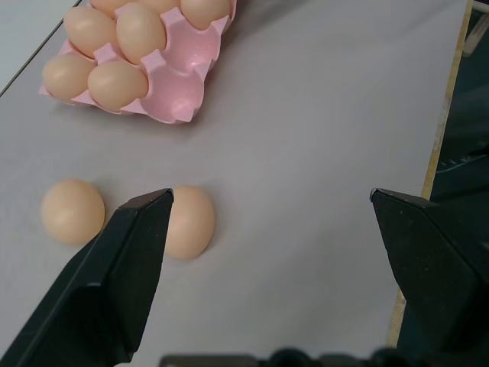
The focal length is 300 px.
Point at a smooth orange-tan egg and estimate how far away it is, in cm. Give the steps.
Location: (65, 73)
Opposite edges: (43, 68), (87, 84)
Span in the image = √((87 - 43)² + (84 - 68)²) = 47 px
True span ≈ 3.7 cm
Depth = focal length × true span / span in the image = 300 × 3.7 / 47 = 23.6 cm
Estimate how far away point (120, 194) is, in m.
0.23
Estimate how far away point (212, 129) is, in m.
0.24
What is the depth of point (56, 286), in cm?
5.9
